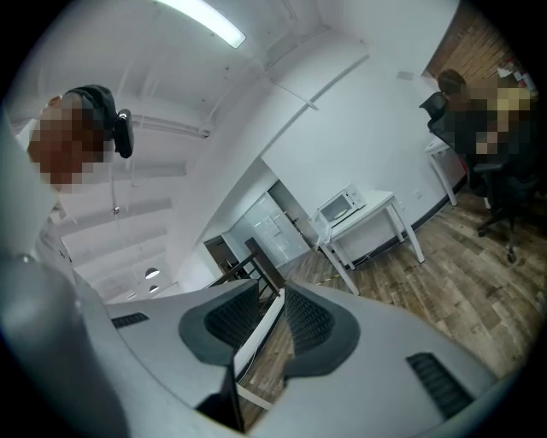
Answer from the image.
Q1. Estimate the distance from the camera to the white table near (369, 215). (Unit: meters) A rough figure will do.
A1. 1.0

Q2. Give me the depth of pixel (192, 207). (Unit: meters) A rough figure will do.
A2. 3.1

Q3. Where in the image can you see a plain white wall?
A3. (359, 129)

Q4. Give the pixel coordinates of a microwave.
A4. (342, 206)

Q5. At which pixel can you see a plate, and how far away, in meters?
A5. no plate in this image

